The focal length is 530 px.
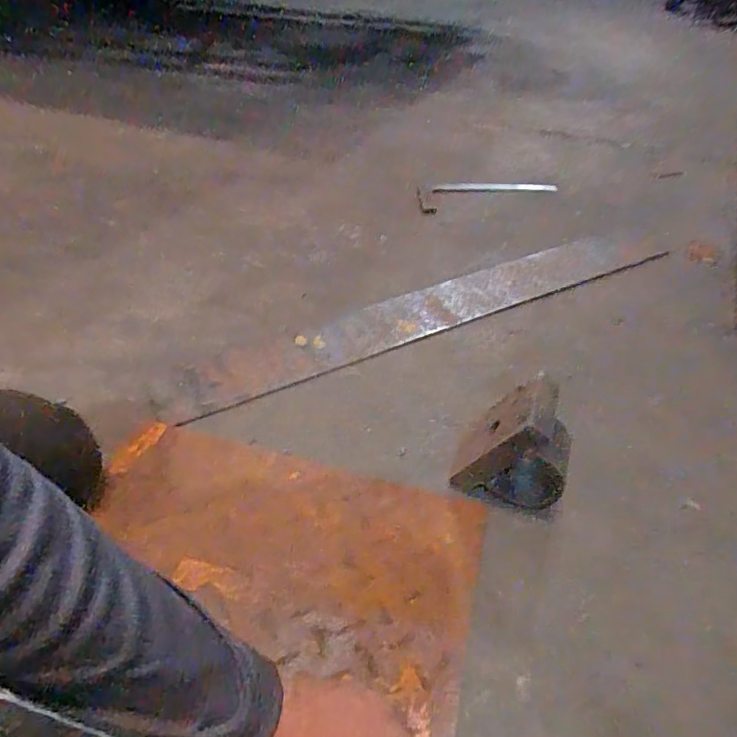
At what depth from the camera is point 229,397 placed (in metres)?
0.657

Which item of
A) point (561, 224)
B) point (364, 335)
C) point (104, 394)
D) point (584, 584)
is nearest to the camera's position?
point (584, 584)

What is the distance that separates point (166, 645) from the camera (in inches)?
10.55

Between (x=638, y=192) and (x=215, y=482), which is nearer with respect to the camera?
(x=215, y=482)

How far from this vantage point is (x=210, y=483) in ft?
1.824

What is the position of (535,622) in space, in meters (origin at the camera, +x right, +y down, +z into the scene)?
(0.145, 0.220, 0.456)

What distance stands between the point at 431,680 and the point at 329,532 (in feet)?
0.517

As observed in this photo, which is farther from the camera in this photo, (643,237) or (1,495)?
(643,237)

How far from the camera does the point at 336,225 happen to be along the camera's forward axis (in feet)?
3.469

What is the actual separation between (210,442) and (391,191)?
69.8 centimetres

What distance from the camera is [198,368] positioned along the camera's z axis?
698 mm

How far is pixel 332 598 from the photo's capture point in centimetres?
46.7

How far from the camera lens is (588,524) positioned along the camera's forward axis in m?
0.538

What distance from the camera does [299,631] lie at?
0.441 metres

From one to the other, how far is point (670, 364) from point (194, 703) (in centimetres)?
67.7

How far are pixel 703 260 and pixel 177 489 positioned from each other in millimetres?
908

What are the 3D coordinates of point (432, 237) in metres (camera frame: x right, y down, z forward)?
(0.126, -0.260, 1.047)

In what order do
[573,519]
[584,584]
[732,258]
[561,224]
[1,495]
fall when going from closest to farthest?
1. [1,495]
2. [584,584]
3. [573,519]
4. [732,258]
5. [561,224]

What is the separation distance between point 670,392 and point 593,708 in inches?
16.02

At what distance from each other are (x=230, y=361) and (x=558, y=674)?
51.2 centimetres

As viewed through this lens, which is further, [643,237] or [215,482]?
[643,237]

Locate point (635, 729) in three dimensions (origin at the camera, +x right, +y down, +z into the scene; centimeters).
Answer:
(20.2, 27.2, 39.8)

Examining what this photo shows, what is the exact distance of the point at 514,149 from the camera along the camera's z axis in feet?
4.807
